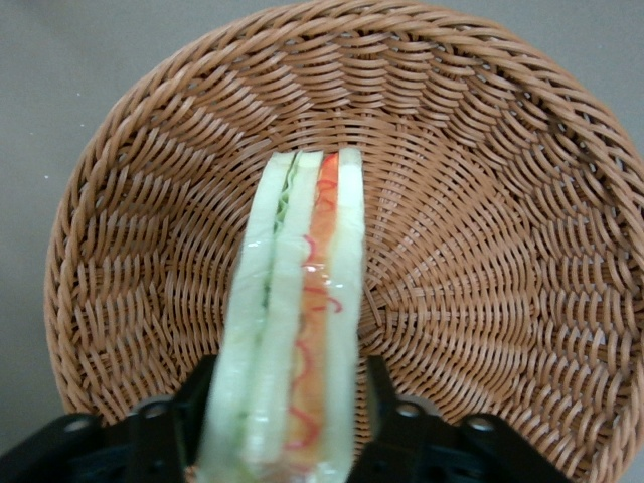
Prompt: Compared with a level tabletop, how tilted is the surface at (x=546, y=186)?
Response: About 53 degrees.

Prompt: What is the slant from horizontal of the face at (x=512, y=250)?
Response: About 2 degrees.

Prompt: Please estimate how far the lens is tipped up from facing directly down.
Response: About 8 degrees.

